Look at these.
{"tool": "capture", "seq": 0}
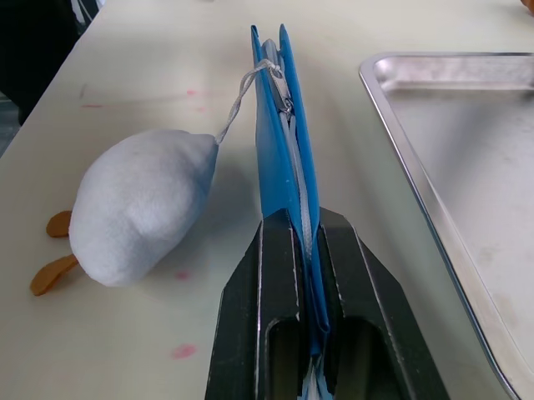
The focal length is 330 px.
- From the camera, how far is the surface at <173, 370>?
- From where the picture was taken, the surface at <173, 370> is about 0.130 m away.
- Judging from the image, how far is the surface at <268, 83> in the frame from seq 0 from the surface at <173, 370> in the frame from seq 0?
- Straight-line distance, the surface at <268, 83> in the frame from seq 0 to the surface at <173, 370> in the frame from seq 0: 0.122 m.
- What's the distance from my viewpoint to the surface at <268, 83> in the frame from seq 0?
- Along the camera's viewing axis, the surface at <268, 83> in the frame from seq 0 is 0.131 m out.
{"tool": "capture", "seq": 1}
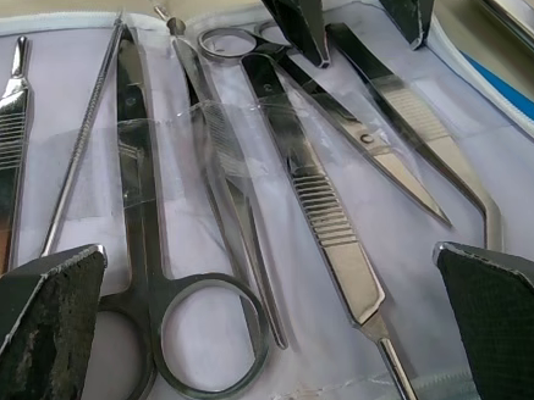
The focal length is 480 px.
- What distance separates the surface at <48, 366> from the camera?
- Looking through the camera, the surface at <48, 366> is about 0.066 m away.
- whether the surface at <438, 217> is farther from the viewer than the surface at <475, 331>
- Yes
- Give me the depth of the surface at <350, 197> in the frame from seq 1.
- Along the camera's viewing axis, the surface at <350, 197> in the frame from seq 1 is 0.121 m out.
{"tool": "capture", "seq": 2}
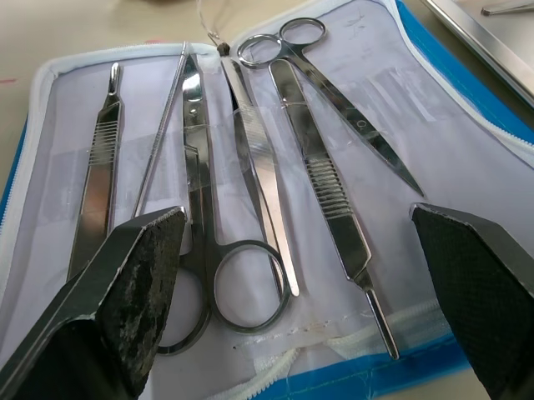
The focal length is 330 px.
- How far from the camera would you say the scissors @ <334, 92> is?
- The camera is separated from the scissors @ <334, 92> by 0.129 m.
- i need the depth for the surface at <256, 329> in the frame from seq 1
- Relative to the camera, the surface at <256, 329> in the frame from seq 1 sits at a depth of 0.097 m.
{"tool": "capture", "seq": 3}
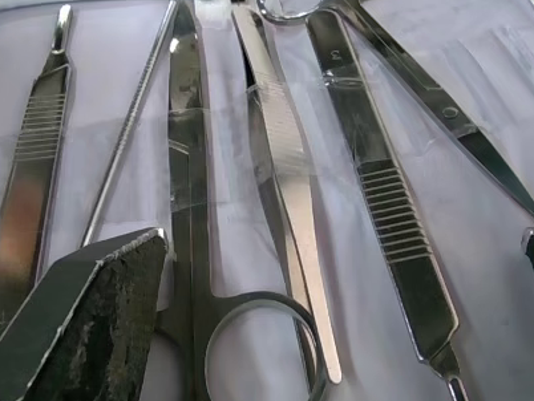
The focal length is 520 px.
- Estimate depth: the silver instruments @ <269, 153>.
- Relative to the camera, the silver instruments @ <269, 153> sit at a depth of 0.117 m.
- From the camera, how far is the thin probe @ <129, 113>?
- From the lens, the thin probe @ <129, 113> is about 0.131 m away.
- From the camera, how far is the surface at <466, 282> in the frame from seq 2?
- From the look of it, the surface at <466, 282> in the frame from seq 2 is 0.072 m from the camera.
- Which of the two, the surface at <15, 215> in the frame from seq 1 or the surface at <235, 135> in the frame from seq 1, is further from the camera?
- Between the surface at <15, 215> in the frame from seq 1 and the surface at <235, 135> in the frame from seq 1, the more distant from the lens is the surface at <235, 135> in the frame from seq 1.
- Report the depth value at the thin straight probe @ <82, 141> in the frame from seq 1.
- From the look of it, the thin straight probe @ <82, 141> in the frame from seq 1 is 0.132 m from the camera.
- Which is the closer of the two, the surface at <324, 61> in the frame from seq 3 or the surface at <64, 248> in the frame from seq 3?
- In the depth comparison of the surface at <324, 61> in the frame from seq 3 and the surface at <64, 248> in the frame from seq 3, the closer one is the surface at <64, 248> in the frame from seq 3.
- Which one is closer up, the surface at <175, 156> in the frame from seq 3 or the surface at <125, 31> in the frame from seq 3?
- Comparing the surface at <175, 156> in the frame from seq 3 with the surface at <125, 31> in the frame from seq 3, the nearer to the camera is the surface at <175, 156> in the frame from seq 3.
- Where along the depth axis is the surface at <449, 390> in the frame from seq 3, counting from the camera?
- The surface at <449, 390> in the frame from seq 3 sits 0.083 m from the camera.
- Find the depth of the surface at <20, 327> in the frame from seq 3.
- The camera sees the surface at <20, 327> in the frame from seq 3 at a depth of 0.064 m.
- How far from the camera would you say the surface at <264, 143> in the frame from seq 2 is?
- The distance from the camera to the surface at <264, 143> in the frame from seq 2 is 0.119 m.
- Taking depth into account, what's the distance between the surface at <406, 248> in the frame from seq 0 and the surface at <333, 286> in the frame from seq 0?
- The surface at <406, 248> in the frame from seq 0 and the surface at <333, 286> in the frame from seq 0 sit about 0.121 m from each other.
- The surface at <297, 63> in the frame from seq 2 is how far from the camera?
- The camera sees the surface at <297, 63> in the frame from seq 2 at a depth of 0.143 m.
